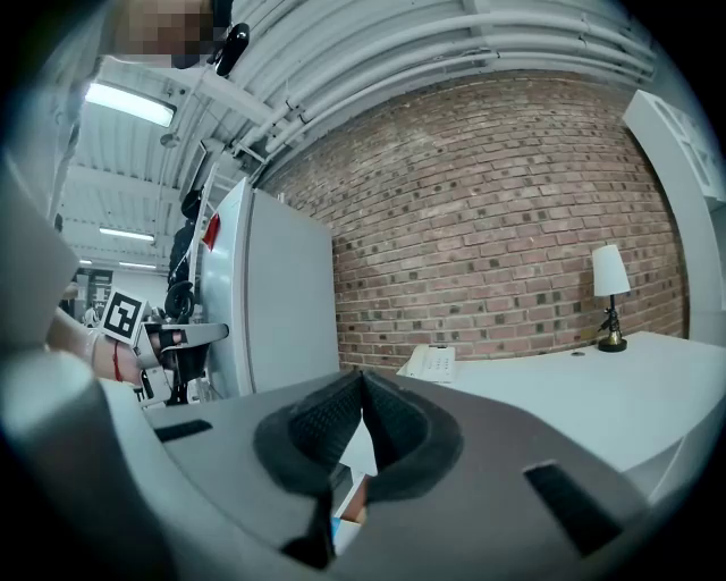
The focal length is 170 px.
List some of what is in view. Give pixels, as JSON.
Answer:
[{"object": "strip light", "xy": [132, 104]}]

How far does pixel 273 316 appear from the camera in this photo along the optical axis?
0.580m

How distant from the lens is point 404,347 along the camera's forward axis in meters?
0.779

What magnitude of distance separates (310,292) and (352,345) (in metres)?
0.385

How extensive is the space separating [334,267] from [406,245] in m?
0.447

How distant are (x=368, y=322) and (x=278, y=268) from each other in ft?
1.673

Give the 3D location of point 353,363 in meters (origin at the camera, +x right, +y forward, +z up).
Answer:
(-0.052, 0.912, -0.425)

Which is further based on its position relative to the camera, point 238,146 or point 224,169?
point 224,169

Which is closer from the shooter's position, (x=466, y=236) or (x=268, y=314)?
(x=268, y=314)

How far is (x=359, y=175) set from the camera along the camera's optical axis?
0.960 meters

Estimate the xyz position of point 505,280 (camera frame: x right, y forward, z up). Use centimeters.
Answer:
(58.1, 57.9, 2.9)

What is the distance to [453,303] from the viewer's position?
68.3 centimetres

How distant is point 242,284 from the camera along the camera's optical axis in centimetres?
48.3

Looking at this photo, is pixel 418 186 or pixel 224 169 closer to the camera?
pixel 418 186

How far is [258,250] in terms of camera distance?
1.795 feet

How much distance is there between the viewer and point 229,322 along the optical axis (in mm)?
445

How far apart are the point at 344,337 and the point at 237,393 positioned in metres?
0.607

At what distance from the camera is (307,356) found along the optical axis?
0.697 metres
